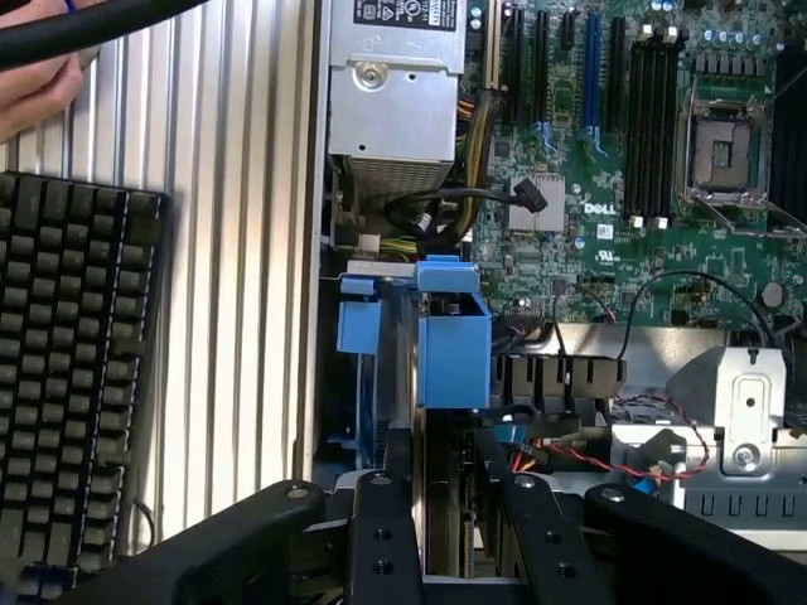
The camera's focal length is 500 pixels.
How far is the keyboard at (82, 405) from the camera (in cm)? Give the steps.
Real span ≈ 29.3 cm
Opposite edges: (82, 183), (82, 575)
Span in the image = 575 − 183 = 392 px
Depth = focal length × real span ÷ span in the image = 500 × 29.3 ÷ 392 = 37.4 cm
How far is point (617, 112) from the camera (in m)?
0.387
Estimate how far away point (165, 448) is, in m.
0.403
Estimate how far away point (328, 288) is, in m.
0.255
